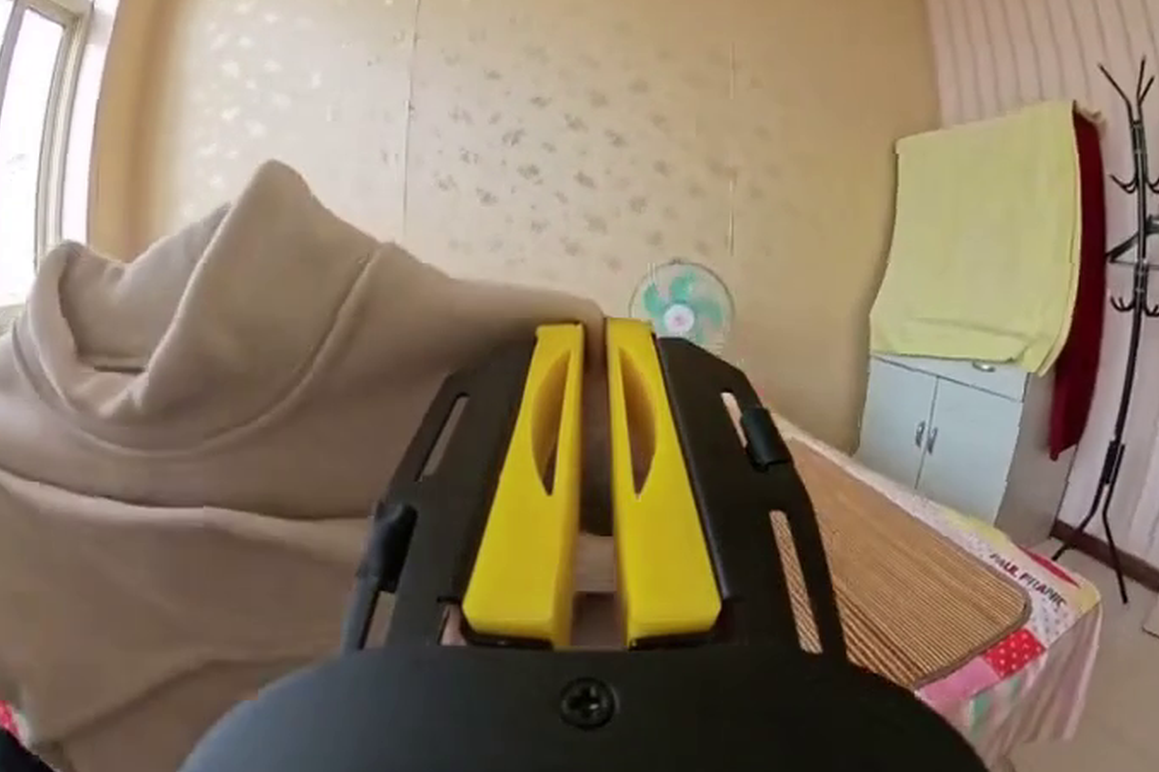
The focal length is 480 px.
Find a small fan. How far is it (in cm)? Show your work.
Position in the image: (681, 301)
Edge pixels: (640, 288), (732, 315)
Size in pixels = sqrt((732 - 640)**2 + (315 - 288)**2) = 96 px
Actual size ~ 38.3 cm
Distance from the camera = focal length * actual size / size in pixels = 480 * 38.3 / 96 = 191.5 cm
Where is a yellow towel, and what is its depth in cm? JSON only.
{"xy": [980, 250], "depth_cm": 170.0}
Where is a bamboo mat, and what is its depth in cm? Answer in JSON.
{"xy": [877, 557], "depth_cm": 73.4}
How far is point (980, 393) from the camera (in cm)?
159.1
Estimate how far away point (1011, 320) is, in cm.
147.5
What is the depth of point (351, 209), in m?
1.90
